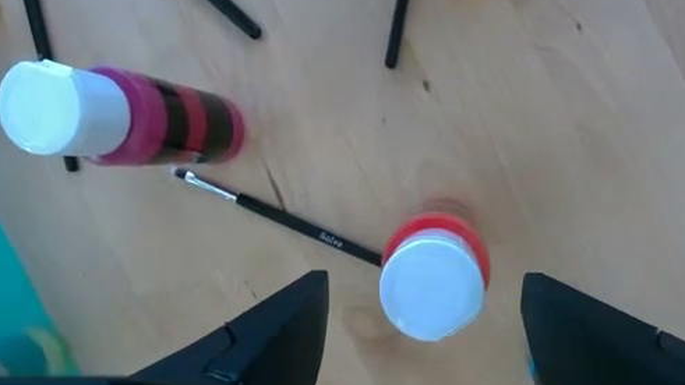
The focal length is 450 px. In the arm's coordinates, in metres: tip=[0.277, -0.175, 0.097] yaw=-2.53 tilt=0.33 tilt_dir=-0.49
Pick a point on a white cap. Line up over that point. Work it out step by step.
White cap: at (63, 108)
Spot straight below the gripper: (425, 286)
Error right in the image ≈ -0.101 m
Error up in the image ≈ 0.048 m
Image right, in the arm's axes = (cos(yaw), sin(yaw)) = (cos(-2.53), sin(-2.53)) = (-0.819, -0.574)
Image up, in the arm's axes = (-sin(yaw), cos(yaw)) = (0.574, -0.819)
Move = error right * image right + error up * image up = -0.101 * (-0.819, -0.574) + 0.048 * (0.574, -0.819) = (0.110, 0.019) m
New position = tip + move = (0.277, -0.175) + (0.110, 0.019) = (0.387, -0.156) m
Distance to move = sqrt(0.110^2 + 0.019^2) = 0.112 m
Lined up to begin with (within 0.02 m)? 0.112 >= 0.02, so no
